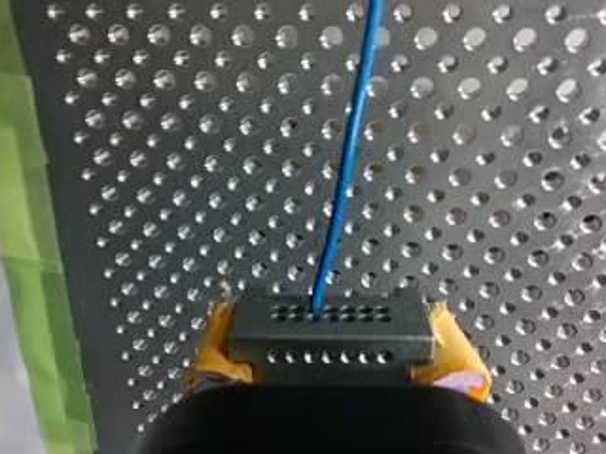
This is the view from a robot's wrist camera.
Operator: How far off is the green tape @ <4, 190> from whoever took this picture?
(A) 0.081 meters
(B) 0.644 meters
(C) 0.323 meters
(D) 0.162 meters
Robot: C
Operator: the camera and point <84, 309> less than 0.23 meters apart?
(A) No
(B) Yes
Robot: A
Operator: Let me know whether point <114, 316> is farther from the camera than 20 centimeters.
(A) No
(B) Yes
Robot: B
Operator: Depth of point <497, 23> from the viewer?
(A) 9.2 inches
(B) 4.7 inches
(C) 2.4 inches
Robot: A
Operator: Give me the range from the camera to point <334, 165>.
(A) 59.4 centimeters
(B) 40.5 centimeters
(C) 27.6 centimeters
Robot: C
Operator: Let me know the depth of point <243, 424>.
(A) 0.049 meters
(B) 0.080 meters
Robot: B
